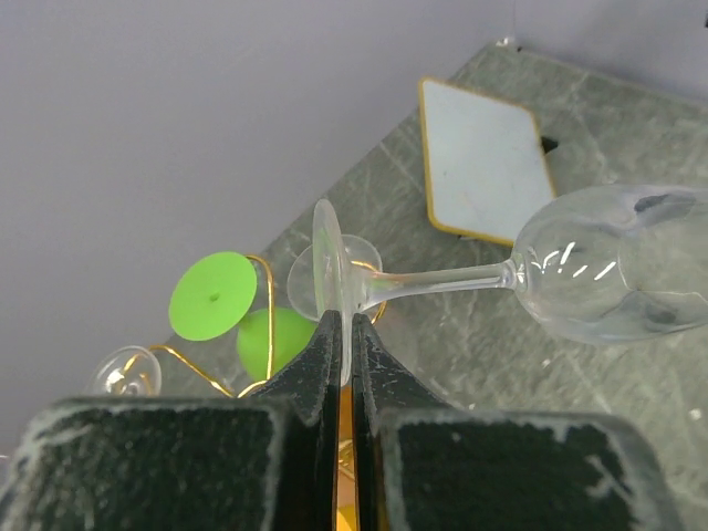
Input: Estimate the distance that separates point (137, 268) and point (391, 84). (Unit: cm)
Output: Approximately 52.9 centimeters
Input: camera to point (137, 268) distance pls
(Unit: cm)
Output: Approximately 64.7 centimeters
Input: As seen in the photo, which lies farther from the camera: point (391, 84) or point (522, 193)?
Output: Point (391, 84)
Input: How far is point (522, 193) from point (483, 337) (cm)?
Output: Approximately 21.4 centimeters
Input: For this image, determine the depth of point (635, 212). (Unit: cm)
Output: Approximately 15.6 centimeters
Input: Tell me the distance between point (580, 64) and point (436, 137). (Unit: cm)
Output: Approximately 42.9 centimeters
